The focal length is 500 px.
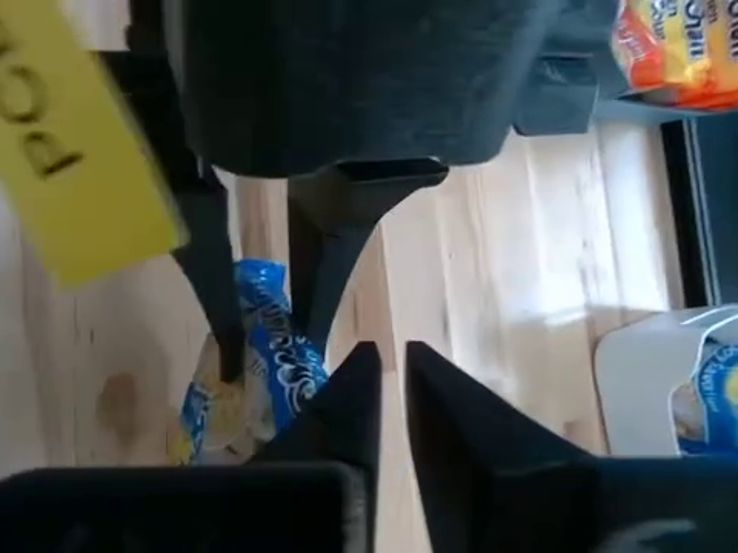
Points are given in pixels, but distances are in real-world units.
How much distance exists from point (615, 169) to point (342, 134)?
0.428 m

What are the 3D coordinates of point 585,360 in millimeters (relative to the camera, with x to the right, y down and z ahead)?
(167, 65, 391)

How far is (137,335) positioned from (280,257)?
0.082 m

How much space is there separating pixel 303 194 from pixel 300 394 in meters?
0.060

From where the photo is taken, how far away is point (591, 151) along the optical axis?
41.7 cm

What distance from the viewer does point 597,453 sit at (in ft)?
1.275

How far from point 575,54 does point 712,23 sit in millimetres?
314

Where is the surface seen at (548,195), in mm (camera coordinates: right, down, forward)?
(137, -62, 386)

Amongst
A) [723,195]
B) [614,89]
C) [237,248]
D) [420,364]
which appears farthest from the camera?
[723,195]

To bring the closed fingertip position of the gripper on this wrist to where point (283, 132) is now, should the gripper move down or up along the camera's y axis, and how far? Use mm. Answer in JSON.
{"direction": "up", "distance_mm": 38}

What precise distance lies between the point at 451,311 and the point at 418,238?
5.2 cm

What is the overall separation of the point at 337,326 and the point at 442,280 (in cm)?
8.2

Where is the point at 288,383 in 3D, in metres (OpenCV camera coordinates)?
(-0.022, 0.029, 0.135)

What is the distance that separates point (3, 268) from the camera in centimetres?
20.6

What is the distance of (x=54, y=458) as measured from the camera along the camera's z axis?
20.9cm

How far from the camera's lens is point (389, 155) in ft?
0.238

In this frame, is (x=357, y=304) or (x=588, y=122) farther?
(x=357, y=304)

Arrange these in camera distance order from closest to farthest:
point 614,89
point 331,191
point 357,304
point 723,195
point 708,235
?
point 331,191 → point 357,304 → point 614,89 → point 708,235 → point 723,195

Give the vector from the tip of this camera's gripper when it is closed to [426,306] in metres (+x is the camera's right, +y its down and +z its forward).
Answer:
(0.030, 0.001, 0.209)

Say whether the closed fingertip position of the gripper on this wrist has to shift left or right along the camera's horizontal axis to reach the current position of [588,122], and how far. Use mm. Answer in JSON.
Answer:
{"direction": "right", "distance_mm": 54}

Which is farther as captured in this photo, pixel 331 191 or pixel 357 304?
pixel 357 304

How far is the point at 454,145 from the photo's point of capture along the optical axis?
75 millimetres

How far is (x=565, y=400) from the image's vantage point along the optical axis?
37.5cm

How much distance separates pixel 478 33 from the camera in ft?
0.210

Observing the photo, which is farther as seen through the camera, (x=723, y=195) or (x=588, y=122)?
(x=723, y=195)

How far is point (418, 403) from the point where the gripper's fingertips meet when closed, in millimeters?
24

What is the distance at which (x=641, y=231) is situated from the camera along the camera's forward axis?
44.3 cm
